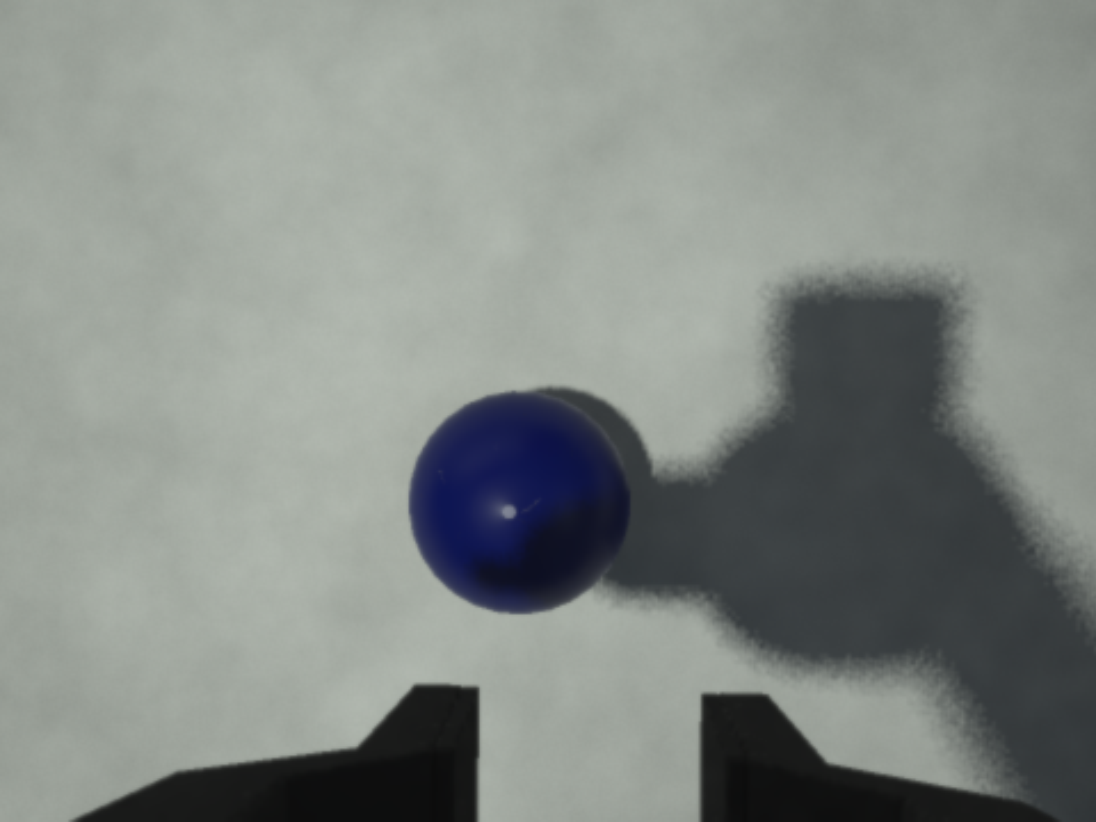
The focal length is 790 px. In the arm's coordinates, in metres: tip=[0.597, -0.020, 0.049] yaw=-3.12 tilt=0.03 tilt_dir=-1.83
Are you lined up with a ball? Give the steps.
Ball: at (519, 503)
Going straight down, the gripper lands at: (587, 589)
Error right in the image ≈ -0.018 m
Error up in the image ≈ 0.026 m
Image right, in the arm's axes = (cos(yaw), sin(yaw)) = (cos(-3.12), sin(-3.12)) = (-1.000, -0.022)
Image up, in the arm's axes = (-sin(yaw), cos(yaw)) = (0.022, -1.000)
Move = error right × image right + error up × image up = -0.018 × (-1.000, -0.022) + 0.026 × (0.022, -1.000) = (0.019, -0.026) m
Goal = tip + move = (0.597, -0.020) + (0.019, -0.026) = (0.616, -0.046) m
Length of the move = √(0.019² + (-0.026)²) = 0.032 m
Lined up (within 0.02 m)? 0.032 ≥ 0.02, so no
